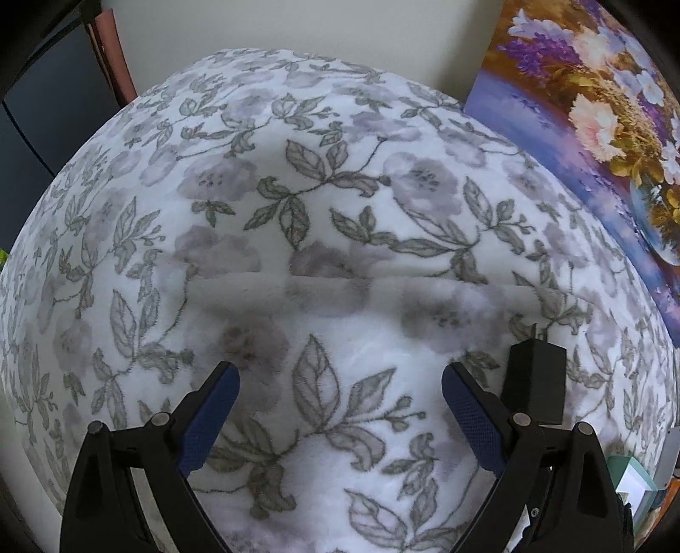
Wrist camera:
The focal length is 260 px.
- pixel (252, 180) z-depth: 0.175 m
- black adapter pixel: (536, 383)
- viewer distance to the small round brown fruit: not found
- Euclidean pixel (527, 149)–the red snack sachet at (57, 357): red snack sachet not found
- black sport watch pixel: black sport watch not found
